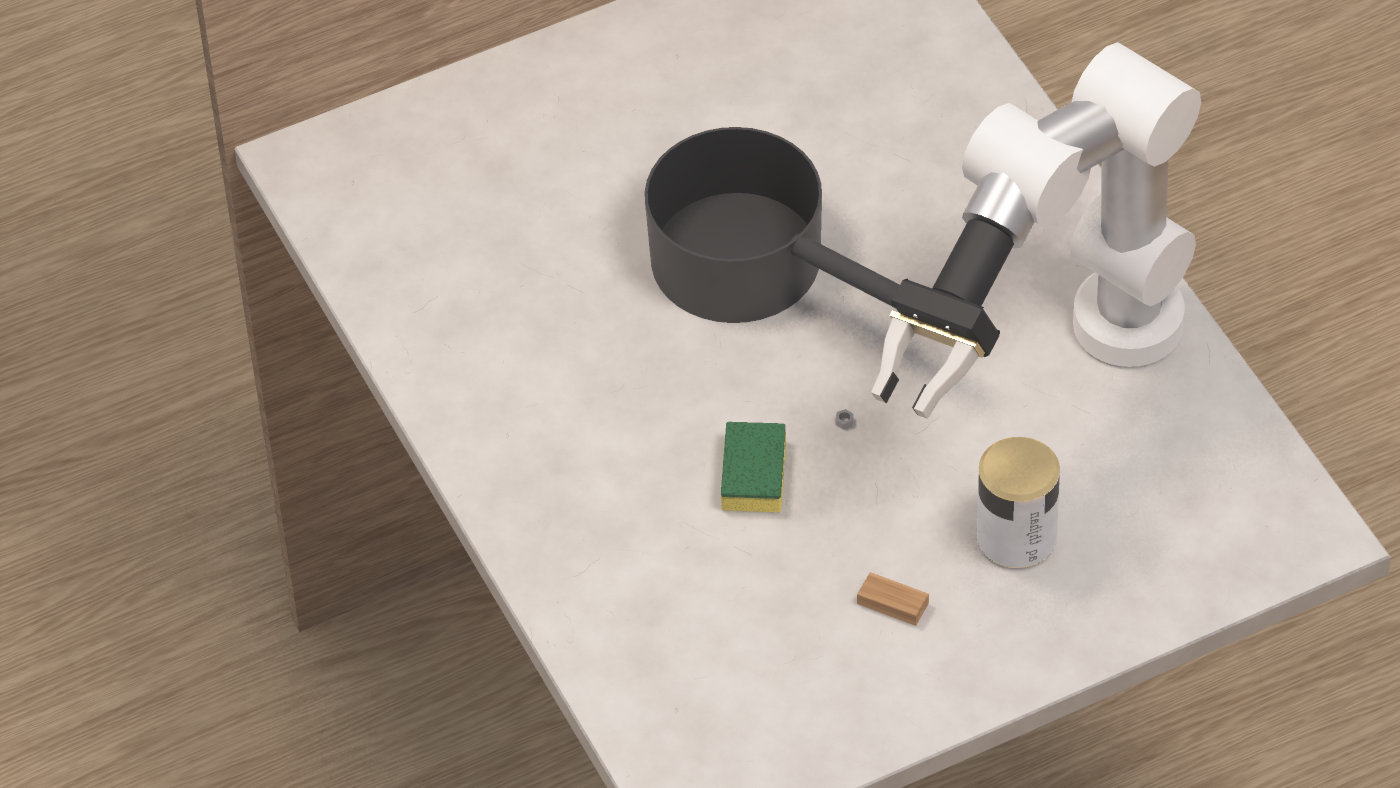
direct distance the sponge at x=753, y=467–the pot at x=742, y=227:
1.0 ft.
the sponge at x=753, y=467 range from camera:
15.3 ft.
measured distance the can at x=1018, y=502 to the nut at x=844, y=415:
0.9 ft.
